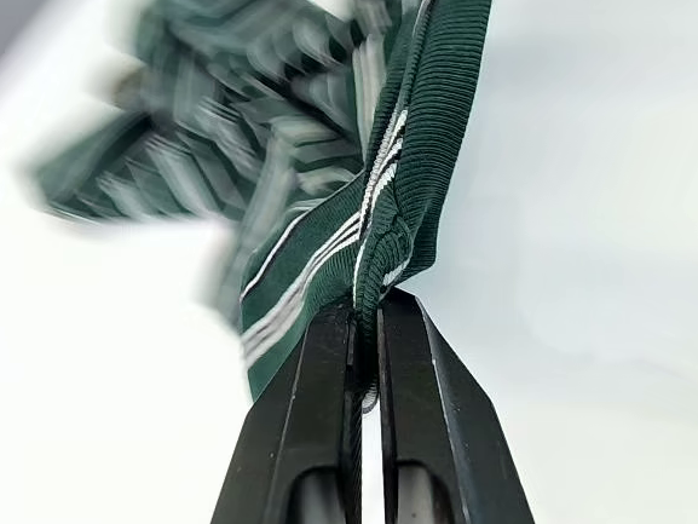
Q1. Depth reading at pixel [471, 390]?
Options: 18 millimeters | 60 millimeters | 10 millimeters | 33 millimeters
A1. 60 millimeters

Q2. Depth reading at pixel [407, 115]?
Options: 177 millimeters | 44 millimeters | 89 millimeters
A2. 89 millimeters

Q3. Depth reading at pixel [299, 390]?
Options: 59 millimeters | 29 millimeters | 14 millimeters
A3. 59 millimeters

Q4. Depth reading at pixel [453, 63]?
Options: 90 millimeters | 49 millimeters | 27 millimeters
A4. 90 millimeters

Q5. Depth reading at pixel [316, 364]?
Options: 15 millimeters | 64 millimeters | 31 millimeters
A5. 64 millimeters

